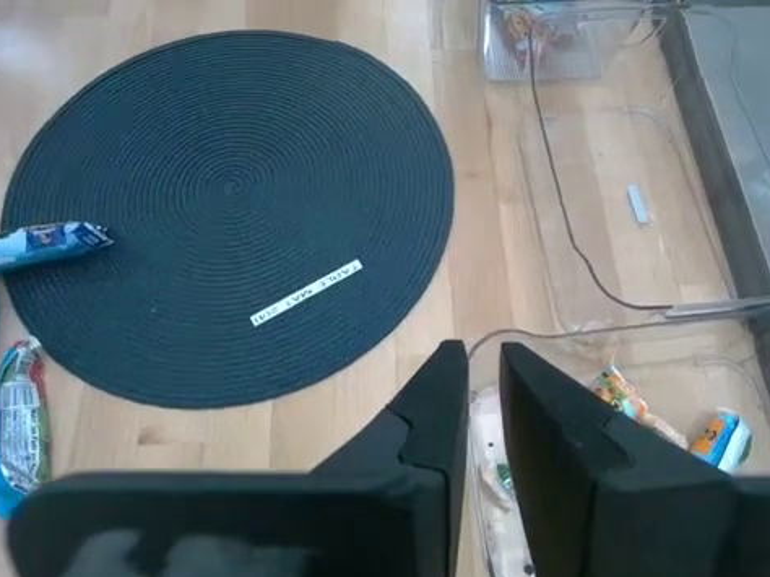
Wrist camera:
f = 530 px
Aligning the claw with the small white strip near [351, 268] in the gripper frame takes 7.7 centimeters left and 7.9 centimeters down.
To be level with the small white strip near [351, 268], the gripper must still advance 31.7 centimeters.
